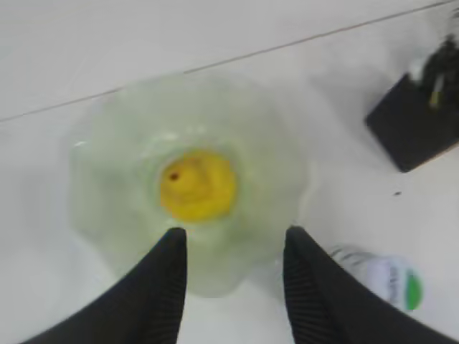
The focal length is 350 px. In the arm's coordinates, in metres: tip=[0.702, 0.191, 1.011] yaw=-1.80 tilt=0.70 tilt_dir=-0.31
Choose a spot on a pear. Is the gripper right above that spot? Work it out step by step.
Pear: at (197, 186)
Going straight down, the gripper lands at: (218, 271)
Offset right in the image ≈ -0.019 m
Offset up in the image ≈ 0.065 m
Image right, in the arm's axes = (cos(yaw), sin(yaw)) = (cos(-1.80), sin(-1.80)) = (-0.227, -0.974)
Image up, in the arm's axes = (-sin(yaw), cos(yaw)) = (0.974, -0.227)
Move = offset right · image right + offset up · image up = -0.019 · (-0.227, -0.974) + 0.065 · (0.974, -0.227) = (0.068, 0.004) m
New position = tip + move = (0.702, 0.191) + (0.068, 0.004) = (0.770, 0.195) m
Distance to move = √(0.068² + 0.004²) = 0.068 m
Lined up (within 0.02 m)? 0.068 ≥ 0.02, so no
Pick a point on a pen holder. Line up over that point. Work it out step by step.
Pen holder: at (416, 129)
Going straight down, the gripper lands at: (218, 271)
Offset right in the image ≈ 0.184 m
Offset up in the image ≈ 0.128 m
Image right, in the arm's axes = (cos(yaw), sin(yaw)) = (cos(-1.80), sin(-1.80)) = (-0.227, -0.974)
Image up, in the arm's axes = (-sin(yaw), cos(yaw)) = (0.974, -0.227)
Move = offset right · image right + offset up · image up = 0.184 · (-0.227, -0.974) + 0.128 · (0.974, -0.227) = (0.083, -0.208) m
New position = tip + move = (0.702, 0.191) + (0.083, -0.208) = (0.785, -0.017) m
Distance to move = √(0.083² + (-0.208)²) = 0.224 m
Lined up to begin with (within 0.02 m)? 0.224 ≥ 0.02, so no
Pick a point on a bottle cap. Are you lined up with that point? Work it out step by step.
Bottle cap: at (391, 283)
Going straight down, the gripper lands at: (218, 271)
Offset right in the image ≈ 0.087 m
Offset up in the image ≈ -0.009 m
Image right, in the arm's axes = (cos(yaw), sin(yaw)) = (cos(-1.80), sin(-1.80)) = (-0.227, -0.974)
Image up, in the arm's axes = (-sin(yaw), cos(yaw)) = (0.974, -0.227)
Move = offset right · image right + offset up · image up = 0.087 · (-0.227, -0.974) + (-0.009) · (0.974, -0.227) = (-0.029, -0.083) m
New position = tip + move = (0.702, 0.191) + (-0.029, -0.083) = (0.673, 0.108) m
Distance to move = √((-0.029)² + (-0.083)²) = 0.088 m
Lined up (within 0.02 m)? 0.088 ≥ 0.02, so no
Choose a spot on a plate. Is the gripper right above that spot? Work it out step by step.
Plate: at (108, 143)
Going straight down, the gripper lands at: (218, 271)
Offset right in the image ≈ -0.106 m
Offset up in the image ≈ 0.116 m
Image right, in the arm's axes = (cos(yaw), sin(yaw)) = (cos(-1.80), sin(-1.80)) = (-0.227, -0.974)
Image up, in the arm's axes = (-sin(yaw), cos(yaw)) = (0.974, -0.227)
Move = offset right · image right + offset up · image up = -0.106 · (-0.227, -0.974) + 0.116 · (0.974, -0.227) = (0.137, 0.077) m
New position = tip + move = (0.702, 0.191) + (0.137, 0.077) = (0.839, 0.268) m
Distance to move = √(0.137² + 0.077²) = 0.157 m
Lined up (within 0.02 m)? 0.157 ≥ 0.02, so no
